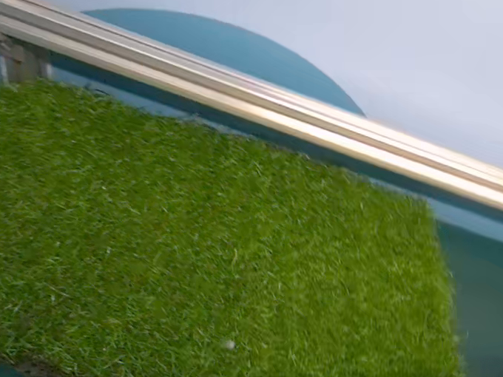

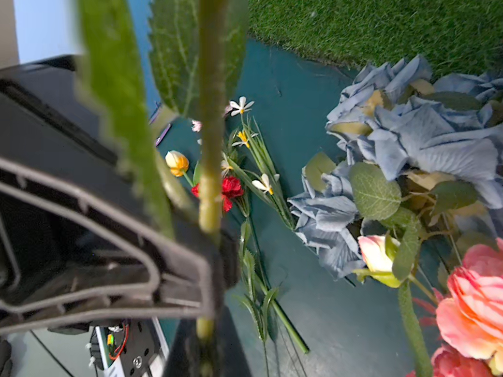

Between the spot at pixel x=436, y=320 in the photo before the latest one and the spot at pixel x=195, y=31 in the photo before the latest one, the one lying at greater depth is the spot at pixel x=195, y=31 in the photo before the latest one.
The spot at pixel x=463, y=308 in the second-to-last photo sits 18 in from the camera.
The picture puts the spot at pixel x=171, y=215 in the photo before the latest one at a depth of 19 in.
